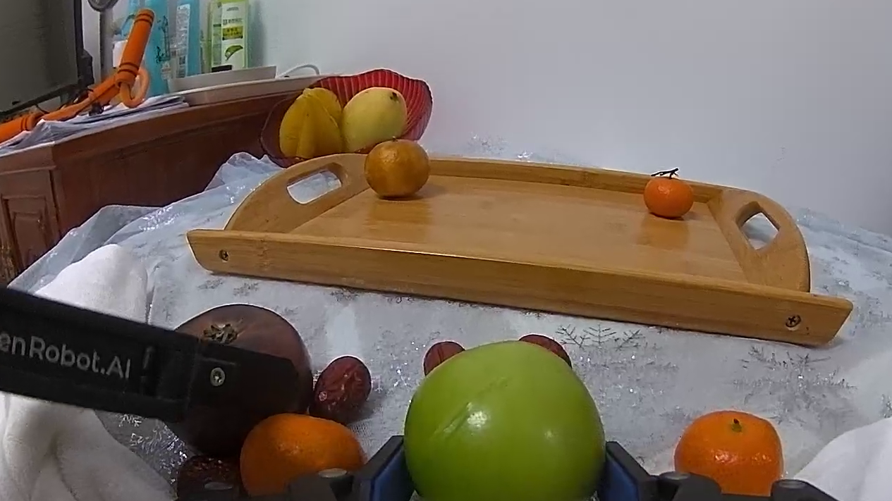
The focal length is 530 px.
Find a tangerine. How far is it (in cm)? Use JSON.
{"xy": [730, 446], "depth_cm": 14.8}
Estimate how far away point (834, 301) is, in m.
0.221
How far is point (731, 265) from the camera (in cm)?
30.4
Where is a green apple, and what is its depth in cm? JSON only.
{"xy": [503, 430], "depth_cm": 11.3}
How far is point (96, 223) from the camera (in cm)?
38.6
